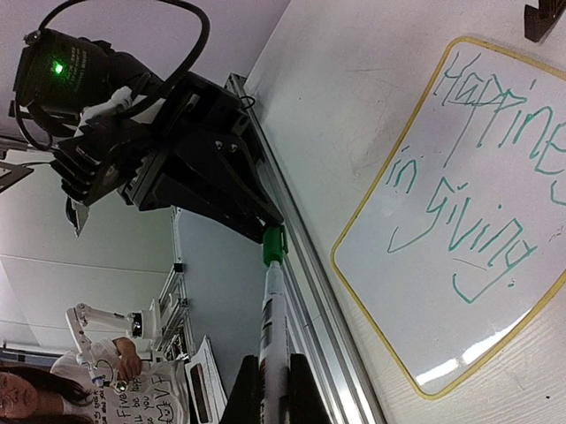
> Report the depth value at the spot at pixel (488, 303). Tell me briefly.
About 19.7 cm.
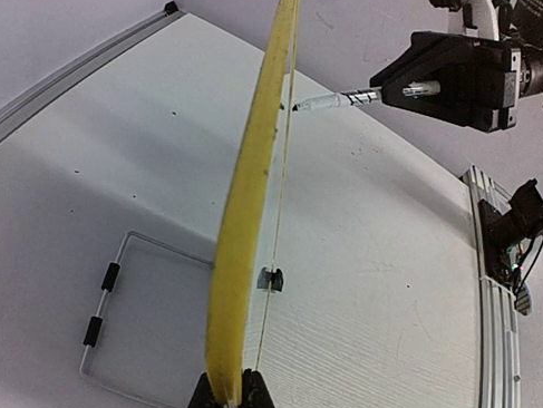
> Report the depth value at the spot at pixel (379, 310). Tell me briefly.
About 45.6 cm.
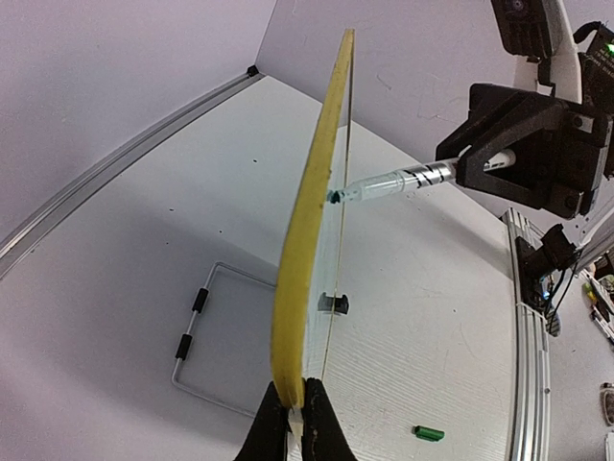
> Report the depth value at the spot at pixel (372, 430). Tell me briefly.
About 31.8 cm.
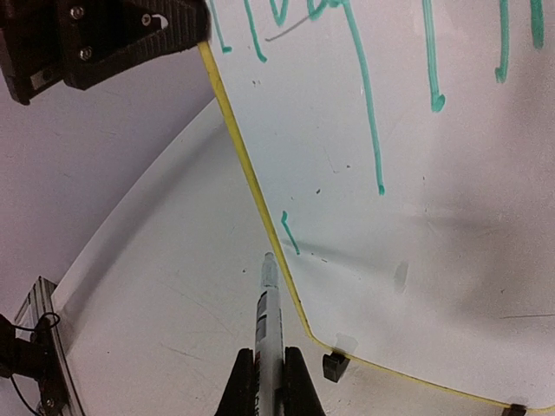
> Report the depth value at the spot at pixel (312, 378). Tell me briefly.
About 23.9 cm.
